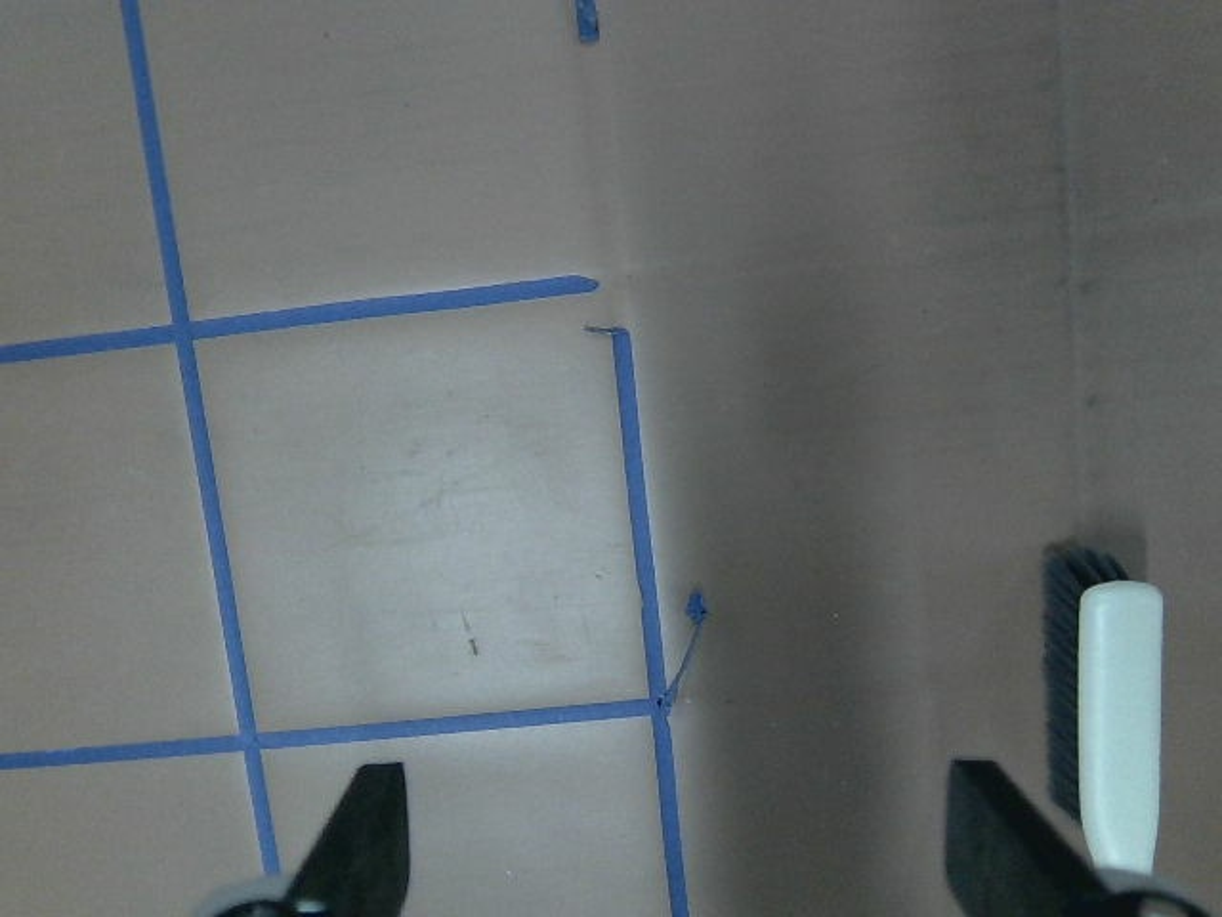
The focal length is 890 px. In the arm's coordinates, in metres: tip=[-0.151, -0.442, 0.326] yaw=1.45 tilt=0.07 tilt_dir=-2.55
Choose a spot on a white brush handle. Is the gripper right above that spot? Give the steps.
White brush handle: pixel (1121, 612)
Spot straight below the gripper: (669, 527)
Gap right in the image ≈ 0.218 m
Gap up in the image ≈ -0.038 m
Image right, in the arm's axes = (cos(yaw), sin(yaw)) = (cos(1.45), sin(1.45)) = (0.121, 0.993)
Image up, in the arm's axes = (-sin(yaw), cos(yaw)) = (-0.993, 0.121)
Move = gap right × image right + gap up × image up = 0.218 × (0.121, 0.993) + (-0.038) × (-0.993, 0.121) = (0.064, 0.212) m
New position = tip + move = (-0.151, -0.442) + (0.064, 0.212) = (-0.087, -0.230) m
Length of the move = √(0.064² + 0.212²) = 0.221 m
Lined up (within 0.02 m)? 0.221 ≥ 0.02, so no
